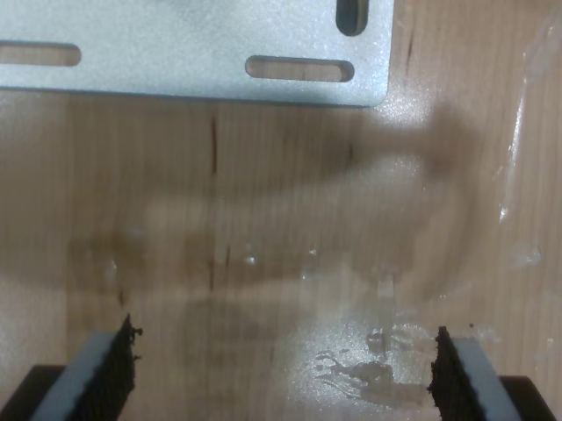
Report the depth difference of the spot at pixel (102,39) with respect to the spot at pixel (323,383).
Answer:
About -2.6cm
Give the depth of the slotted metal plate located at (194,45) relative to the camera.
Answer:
About 15.1cm
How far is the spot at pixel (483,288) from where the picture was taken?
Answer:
About 17.6cm
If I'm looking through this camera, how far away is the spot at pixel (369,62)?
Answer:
About 15.5cm
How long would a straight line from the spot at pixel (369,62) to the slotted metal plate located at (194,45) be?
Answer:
About 5.0cm
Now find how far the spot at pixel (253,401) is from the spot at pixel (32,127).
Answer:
About 10.8cm
